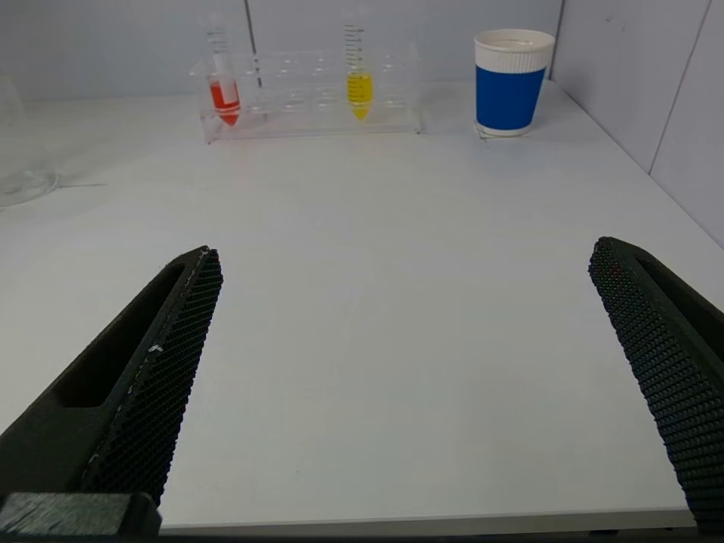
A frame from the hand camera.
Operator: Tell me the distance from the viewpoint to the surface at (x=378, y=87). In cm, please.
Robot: Maybe 52.3 centimetres.
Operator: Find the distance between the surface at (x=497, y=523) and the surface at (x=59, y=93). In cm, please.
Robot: roughly 76.3 centimetres
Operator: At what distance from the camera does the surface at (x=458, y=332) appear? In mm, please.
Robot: Somewhere near 296 millimetres.
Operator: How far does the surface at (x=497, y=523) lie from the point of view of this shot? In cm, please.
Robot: Around 20.7 centimetres.
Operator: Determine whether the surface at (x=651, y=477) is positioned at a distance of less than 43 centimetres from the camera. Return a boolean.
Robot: true
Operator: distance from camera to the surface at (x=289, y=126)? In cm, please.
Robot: 54.7 centimetres, roughly.
